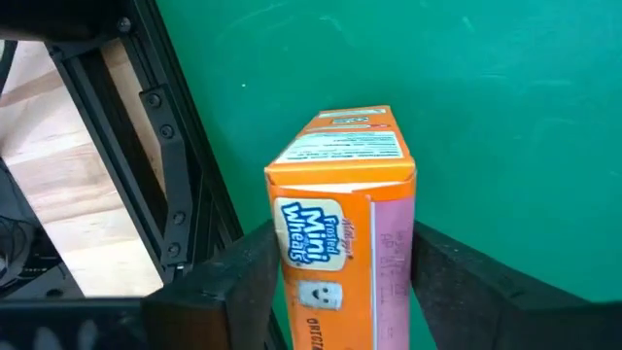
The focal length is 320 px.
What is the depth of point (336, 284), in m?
0.09
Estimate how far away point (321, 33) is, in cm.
18.2
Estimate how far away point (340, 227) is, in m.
0.08
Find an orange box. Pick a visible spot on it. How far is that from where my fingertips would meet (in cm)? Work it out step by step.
Where the fingertips would meet: pixel (343, 233), depth ≈ 11.0 cm
Orange box: pixel (342, 174), depth ≈ 7.9 cm
Forward = object depth - fingertip depth = 7.9 - 11.0 = -3.1 cm
Right of the fingertips ≈ -0.3 cm
Down from the fingertips ≈ -2.0 cm
Distance = √(forward² + right² + down²) = √((-3.1)² + (-0.3)² + (-2.0)²) = 3.7 cm
